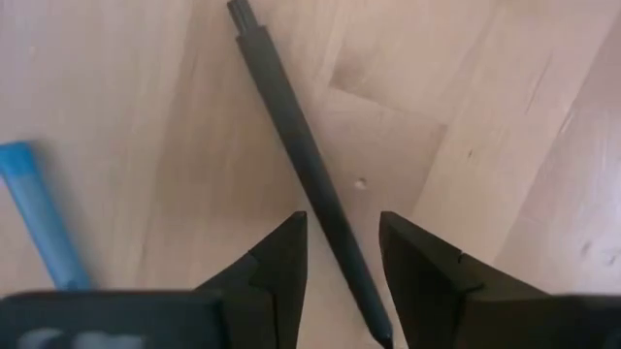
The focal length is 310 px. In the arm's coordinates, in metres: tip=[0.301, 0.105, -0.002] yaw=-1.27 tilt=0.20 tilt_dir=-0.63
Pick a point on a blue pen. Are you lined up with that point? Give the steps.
Blue pen: at (37, 216)
Going straight down, the gripper lands at: (338, 222)
Error right in the picture ≈ -0.096 m
Error up in the picture ≈ 0.008 m
Picture right, in the arm's axes = (cos(yaw), sin(yaw)) = (cos(-1.27), sin(-1.27)) = (0.296, -0.955)
Picture up, in the arm's axes = (-sin(yaw), cos(yaw)) = (0.955, 0.296)
Move = error right × picture right + error up × picture up = -0.096 × (0.296, -0.955) + 0.008 × (0.955, 0.296) = (-0.021, 0.094) m
Target = tip + move = (0.301, 0.105) + (-0.021, 0.094) = (0.280, 0.199) m
Length of the move = √((-0.021)² + 0.094²) = 0.096 m
Lined up (within 0.02 m)? 0.096 ≥ 0.02, so no
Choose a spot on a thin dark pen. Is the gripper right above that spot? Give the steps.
Thin dark pen: at (300, 170)
Going straight down, the gripper lands at: (338, 222)
Error right in the picture ≈ -0.014 m
Error up in the picture ≈ 0.020 m
Picture right, in the arm's axes = (cos(yaw), sin(yaw)) = (cos(-1.27), sin(-1.27)) = (0.296, -0.955)
Picture up, in the arm's axes = (-sin(yaw), cos(yaw)) = (0.955, 0.296)
Move = error right × picture right + error up × picture up = -0.014 × (0.296, -0.955) + 0.020 × (0.955, 0.296) = (0.015, 0.019) m
Target = tip + move = (0.301, 0.105) + (0.015, 0.019) = (0.316, 0.124) m
Length of the move = √(0.015² + 0.019²) = 0.024 m
Lined up (within 0.02 m)? 0.024 ≥ 0.02, so no
